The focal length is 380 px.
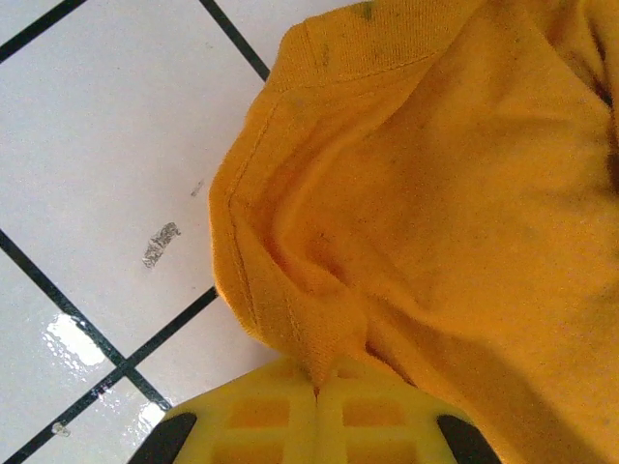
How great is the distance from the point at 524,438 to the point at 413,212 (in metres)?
0.097

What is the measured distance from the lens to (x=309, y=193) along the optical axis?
0.129 meters

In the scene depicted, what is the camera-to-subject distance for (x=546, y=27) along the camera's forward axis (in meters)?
0.142

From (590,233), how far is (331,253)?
0.103 m

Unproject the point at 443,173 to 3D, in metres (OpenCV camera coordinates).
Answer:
(0.049, -0.022, 0.138)

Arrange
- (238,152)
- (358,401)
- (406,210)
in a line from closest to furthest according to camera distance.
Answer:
(358,401) → (238,152) → (406,210)

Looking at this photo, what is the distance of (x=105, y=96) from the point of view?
0.405ft

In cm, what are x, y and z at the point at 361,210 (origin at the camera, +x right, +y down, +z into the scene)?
(1.9, -0.9, 13.6)

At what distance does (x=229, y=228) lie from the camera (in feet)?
0.358

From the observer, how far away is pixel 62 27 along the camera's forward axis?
12.1 cm

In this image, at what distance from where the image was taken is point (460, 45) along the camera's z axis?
13.5 centimetres

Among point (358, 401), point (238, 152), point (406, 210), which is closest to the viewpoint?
point (358, 401)

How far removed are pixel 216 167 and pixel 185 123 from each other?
0.018 meters

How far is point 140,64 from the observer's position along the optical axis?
124mm

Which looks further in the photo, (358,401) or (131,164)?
(131,164)

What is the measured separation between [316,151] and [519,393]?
0.120 metres

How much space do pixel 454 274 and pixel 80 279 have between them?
0.129 meters

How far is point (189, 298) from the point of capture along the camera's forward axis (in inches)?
5.13

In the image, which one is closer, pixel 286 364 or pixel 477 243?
pixel 286 364

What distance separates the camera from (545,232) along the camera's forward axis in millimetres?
144

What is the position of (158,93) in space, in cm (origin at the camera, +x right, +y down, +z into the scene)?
(-4.9, -4.7, 12.6)

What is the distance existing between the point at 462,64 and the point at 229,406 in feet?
0.437
